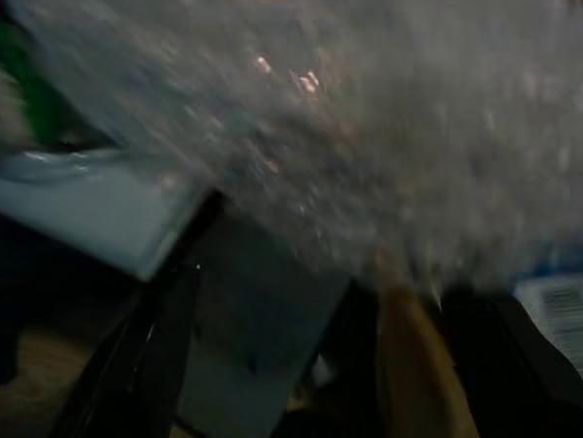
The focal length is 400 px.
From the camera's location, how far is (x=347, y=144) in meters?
0.084

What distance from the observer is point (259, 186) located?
88 mm

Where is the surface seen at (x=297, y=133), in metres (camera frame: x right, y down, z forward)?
(0.001, -0.018, 0.084)

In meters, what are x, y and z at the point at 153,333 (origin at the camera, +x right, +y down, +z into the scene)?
(-0.026, 0.022, 0.075)

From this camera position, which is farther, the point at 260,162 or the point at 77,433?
the point at 260,162

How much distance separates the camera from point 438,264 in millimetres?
84

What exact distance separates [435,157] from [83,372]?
7.8 cm

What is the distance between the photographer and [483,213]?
83mm

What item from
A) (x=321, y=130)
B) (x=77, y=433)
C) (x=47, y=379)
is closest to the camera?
(x=77, y=433)

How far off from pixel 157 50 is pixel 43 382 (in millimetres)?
108

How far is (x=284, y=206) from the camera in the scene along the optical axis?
0.290ft

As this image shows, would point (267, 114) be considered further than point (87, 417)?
Yes

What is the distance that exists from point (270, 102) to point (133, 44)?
33 mm

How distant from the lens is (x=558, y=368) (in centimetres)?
6.7

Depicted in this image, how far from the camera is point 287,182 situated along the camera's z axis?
0.285 ft

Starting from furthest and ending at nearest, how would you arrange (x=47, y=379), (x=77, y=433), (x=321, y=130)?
(x=47, y=379) → (x=321, y=130) → (x=77, y=433)

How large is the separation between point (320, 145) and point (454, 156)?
0.028 metres

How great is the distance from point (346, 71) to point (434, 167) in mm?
27

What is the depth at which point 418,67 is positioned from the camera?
84 mm

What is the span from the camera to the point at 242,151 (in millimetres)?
86

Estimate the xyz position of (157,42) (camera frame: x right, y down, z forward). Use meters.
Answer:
(-0.028, -0.037, 0.084)

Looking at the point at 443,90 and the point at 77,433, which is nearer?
the point at 77,433
